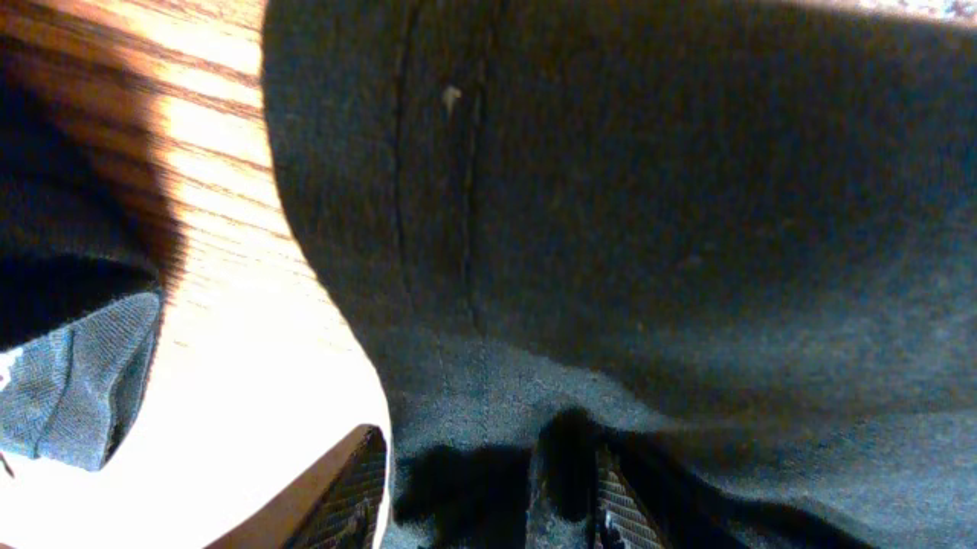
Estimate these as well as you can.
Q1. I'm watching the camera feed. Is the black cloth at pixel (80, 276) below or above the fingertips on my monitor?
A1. above

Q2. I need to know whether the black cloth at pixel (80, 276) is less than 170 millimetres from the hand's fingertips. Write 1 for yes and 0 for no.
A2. 1

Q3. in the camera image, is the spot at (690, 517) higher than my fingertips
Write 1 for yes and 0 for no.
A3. 0

